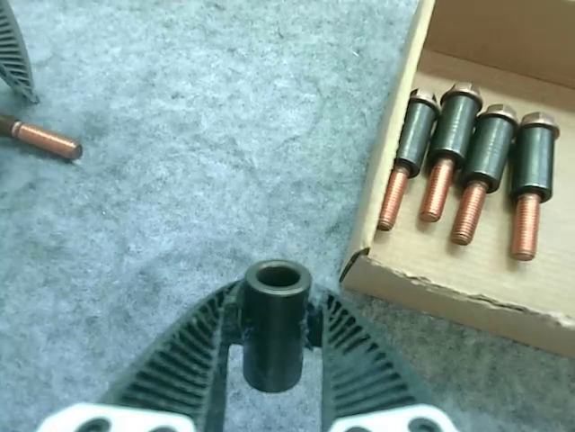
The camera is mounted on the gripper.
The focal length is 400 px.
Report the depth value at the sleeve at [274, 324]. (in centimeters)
11.1cm
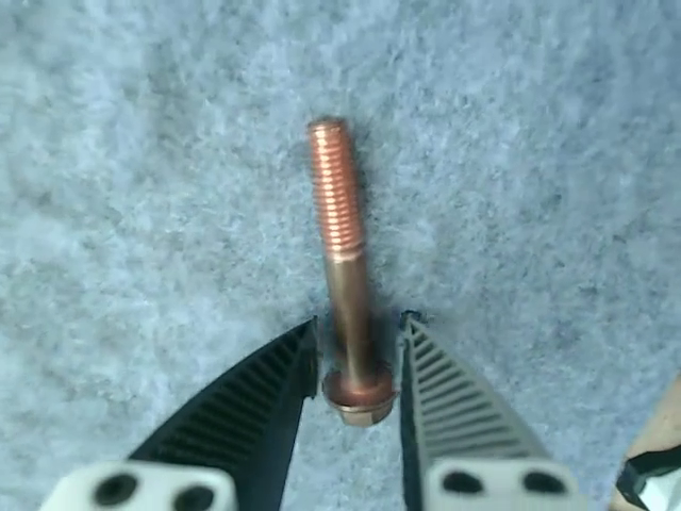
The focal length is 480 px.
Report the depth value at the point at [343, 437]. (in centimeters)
14.5cm
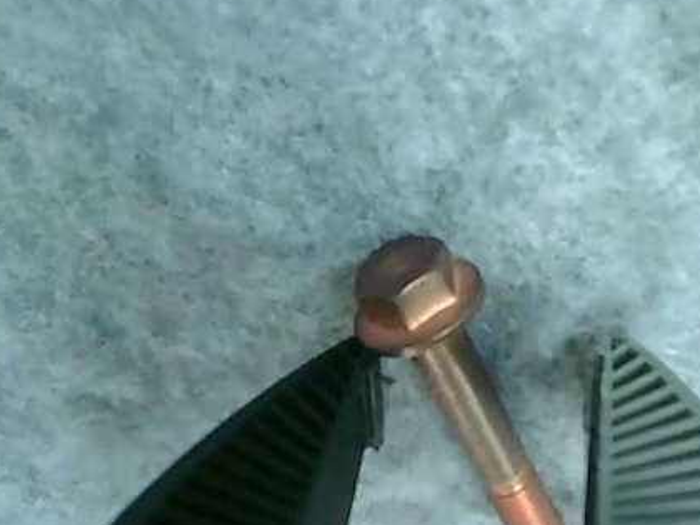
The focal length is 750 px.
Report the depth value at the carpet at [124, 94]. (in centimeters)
13.9cm
